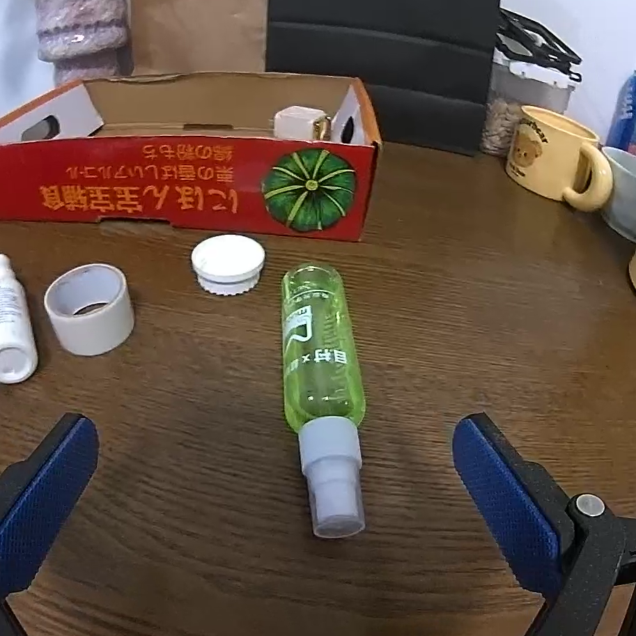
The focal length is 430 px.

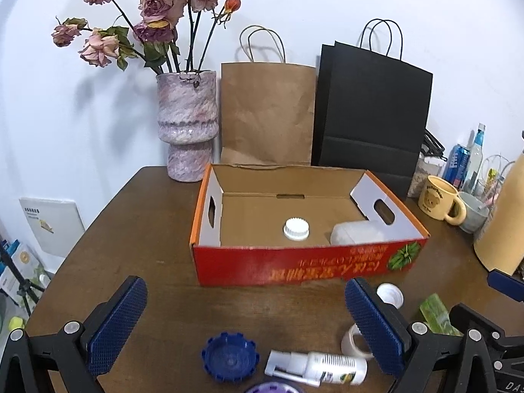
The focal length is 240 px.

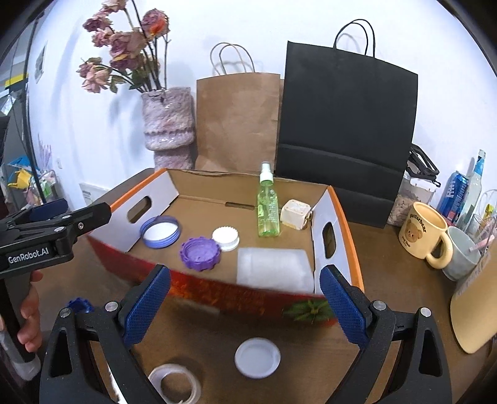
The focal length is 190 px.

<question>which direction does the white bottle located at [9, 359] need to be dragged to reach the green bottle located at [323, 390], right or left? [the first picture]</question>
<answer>Right</answer>
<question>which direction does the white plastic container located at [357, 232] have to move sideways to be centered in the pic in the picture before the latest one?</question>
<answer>Left</answer>
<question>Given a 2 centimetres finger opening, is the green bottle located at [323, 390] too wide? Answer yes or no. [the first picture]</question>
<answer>Yes</answer>
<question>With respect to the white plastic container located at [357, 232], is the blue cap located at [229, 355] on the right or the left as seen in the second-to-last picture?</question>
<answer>Left</answer>
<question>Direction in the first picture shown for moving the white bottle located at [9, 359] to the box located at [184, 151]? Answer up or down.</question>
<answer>Up</answer>
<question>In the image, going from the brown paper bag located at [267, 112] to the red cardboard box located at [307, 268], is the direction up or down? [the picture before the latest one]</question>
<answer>Down</answer>
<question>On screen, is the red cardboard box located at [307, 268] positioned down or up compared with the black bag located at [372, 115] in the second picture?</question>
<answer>Down</answer>
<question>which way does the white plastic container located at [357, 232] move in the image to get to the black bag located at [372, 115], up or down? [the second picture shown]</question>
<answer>Up</answer>
